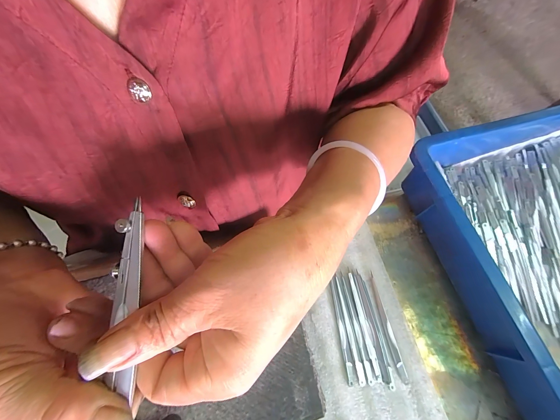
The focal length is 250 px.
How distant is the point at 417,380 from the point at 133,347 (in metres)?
0.265

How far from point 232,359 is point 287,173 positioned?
0.197 m

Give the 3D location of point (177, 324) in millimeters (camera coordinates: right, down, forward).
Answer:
(-44, 50, 106)

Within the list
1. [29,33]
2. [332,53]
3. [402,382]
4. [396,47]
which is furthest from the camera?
[402,382]

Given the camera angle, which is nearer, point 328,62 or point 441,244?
point 328,62

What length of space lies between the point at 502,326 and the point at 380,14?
0.266 metres

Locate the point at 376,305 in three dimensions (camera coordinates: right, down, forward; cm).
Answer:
(10.5, 10.4, 26.7)

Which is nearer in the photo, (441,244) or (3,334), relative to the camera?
(3,334)

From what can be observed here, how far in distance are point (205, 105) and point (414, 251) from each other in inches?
10.89

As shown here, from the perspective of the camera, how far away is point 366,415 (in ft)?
0.761

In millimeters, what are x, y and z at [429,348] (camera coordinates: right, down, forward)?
(156, 144, 256)

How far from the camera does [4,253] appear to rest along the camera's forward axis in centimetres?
15.3

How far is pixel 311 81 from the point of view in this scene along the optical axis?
19.5 cm

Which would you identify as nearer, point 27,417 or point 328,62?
point 27,417

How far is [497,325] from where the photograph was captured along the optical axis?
0.708ft

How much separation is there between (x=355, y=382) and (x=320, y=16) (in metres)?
0.310

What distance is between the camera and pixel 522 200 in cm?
29.5

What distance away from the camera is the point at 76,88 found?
0.455 ft

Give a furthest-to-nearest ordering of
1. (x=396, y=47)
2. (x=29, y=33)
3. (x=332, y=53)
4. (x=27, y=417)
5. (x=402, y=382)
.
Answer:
(x=402, y=382) → (x=396, y=47) → (x=332, y=53) → (x=29, y=33) → (x=27, y=417)

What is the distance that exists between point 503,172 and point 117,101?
0.417 m

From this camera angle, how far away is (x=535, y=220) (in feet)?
0.939

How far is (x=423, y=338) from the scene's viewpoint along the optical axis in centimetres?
25.9

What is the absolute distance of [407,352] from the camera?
0.252 m
